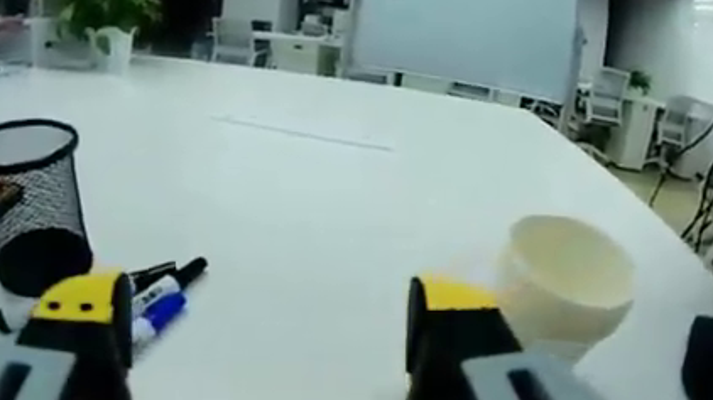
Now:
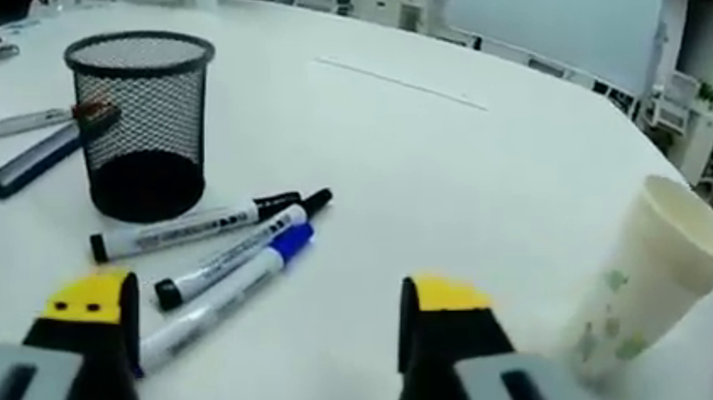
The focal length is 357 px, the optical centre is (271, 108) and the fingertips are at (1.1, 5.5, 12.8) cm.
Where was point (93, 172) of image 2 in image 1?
out of view
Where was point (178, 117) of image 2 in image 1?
[51, 201]
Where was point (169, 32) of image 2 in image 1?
[47, 120]
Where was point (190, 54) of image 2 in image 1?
[61, 142]
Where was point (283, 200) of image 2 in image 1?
[158, 270]
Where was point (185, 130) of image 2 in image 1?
[66, 210]
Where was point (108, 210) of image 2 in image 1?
[11, 285]
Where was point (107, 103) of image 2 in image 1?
[9, 184]
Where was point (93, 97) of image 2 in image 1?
out of view
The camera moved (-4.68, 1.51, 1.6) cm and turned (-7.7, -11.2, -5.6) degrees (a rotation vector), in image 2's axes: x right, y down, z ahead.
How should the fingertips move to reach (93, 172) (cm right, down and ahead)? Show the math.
In image 1: out of view, so can't triangulate
Depth by eye ≈ 19.2 cm
Right of the camera ≈ -10.7 cm
Down from the camera ≈ 3.9 cm
From the fingertips = (right, down, depth) - fingertips = (-10.7, 3.9, 19.2) - (1.1, 5.5, 12.8) = (-11.8, -1.6, 6.4) cm
Between the fingers? no
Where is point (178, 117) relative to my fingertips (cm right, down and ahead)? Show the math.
In image 1: (51, 201)
Lens distortion: too large to triangulate
Depth by eye ≈ 18.6 cm
Right of the camera ≈ -5.0 cm
Down from the camera ≈ 0.5 cm
From the fingertips = (right, down, depth) - fingertips = (-5.0, 0.5, 18.6) - (1.1, 5.5, 12.8) = (-6.1, -5.0, 5.8) cm
Between the fingers? no
